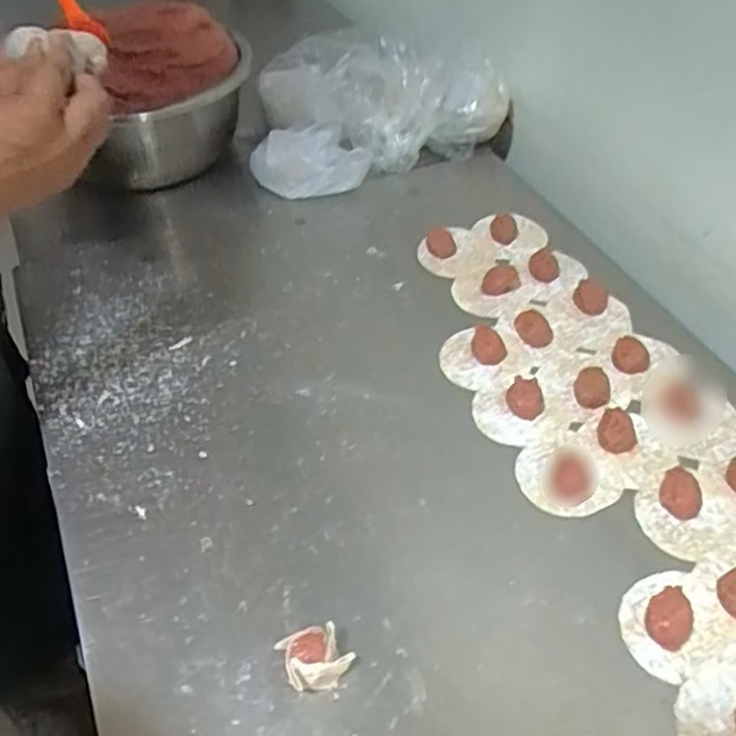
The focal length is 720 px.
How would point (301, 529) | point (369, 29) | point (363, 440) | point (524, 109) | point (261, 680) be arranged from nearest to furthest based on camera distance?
point (261, 680), point (301, 529), point (363, 440), point (369, 29), point (524, 109)

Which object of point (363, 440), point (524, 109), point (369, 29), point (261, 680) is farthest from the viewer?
point (524, 109)

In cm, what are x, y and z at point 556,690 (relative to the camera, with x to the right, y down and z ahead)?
(12.5, 21.4, 47.6)

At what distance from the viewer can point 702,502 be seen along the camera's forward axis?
0.573 meters

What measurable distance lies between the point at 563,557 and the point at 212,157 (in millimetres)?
631

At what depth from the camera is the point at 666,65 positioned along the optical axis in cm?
96.2

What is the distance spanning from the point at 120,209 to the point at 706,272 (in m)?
0.657

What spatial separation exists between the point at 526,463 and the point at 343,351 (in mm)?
205

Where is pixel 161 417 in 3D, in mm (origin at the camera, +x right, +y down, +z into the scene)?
(-185, 45, 642)

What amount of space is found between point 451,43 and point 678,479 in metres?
0.557

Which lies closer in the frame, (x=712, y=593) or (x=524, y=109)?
(x=712, y=593)

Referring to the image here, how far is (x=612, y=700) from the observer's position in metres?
0.473

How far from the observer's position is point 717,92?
3.220ft

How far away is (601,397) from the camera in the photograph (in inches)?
25.45

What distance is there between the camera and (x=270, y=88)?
0.850m

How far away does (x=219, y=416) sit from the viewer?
64.0 cm

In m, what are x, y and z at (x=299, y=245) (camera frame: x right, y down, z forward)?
(-0.075, -0.134, 0.789)

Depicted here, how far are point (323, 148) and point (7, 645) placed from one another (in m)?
0.624

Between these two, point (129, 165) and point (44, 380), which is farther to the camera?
point (129, 165)

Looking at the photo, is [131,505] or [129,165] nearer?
[131,505]

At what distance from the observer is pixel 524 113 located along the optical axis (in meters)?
0.950

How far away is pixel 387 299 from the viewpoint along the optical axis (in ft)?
2.461

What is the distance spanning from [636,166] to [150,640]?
88.7 cm
